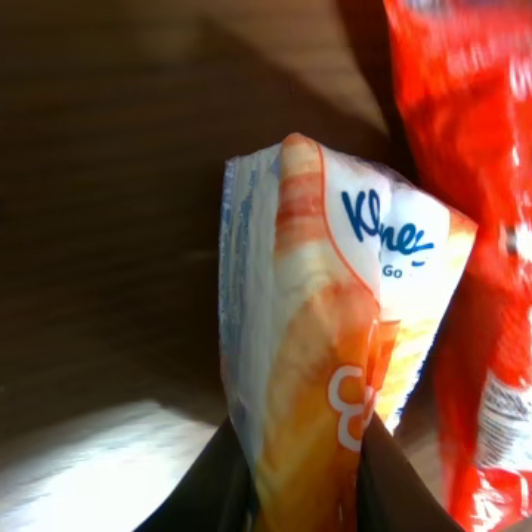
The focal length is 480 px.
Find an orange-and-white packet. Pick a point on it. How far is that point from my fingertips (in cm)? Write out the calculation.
Where the fingertips would meet: at (286, 436), depth ~ 9.5 cm
Orange-and-white packet: at (345, 249), depth ~ 7.1 cm
Ahead = object depth - fingertip depth = 7.1 - 9.5 = -2.4 cm
Right of the fingertips ~ 0.9 cm
Down from the fingertips ~ -3.6 cm
Straight-line distance = sqrt(ahead**2 + right**2 + down**2) = sqrt((-2.4)**2 + 0.9**2 + (-3.6)**2) = 4.4 cm
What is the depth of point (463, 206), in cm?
10.7
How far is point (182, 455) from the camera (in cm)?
10.7
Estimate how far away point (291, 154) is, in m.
0.071
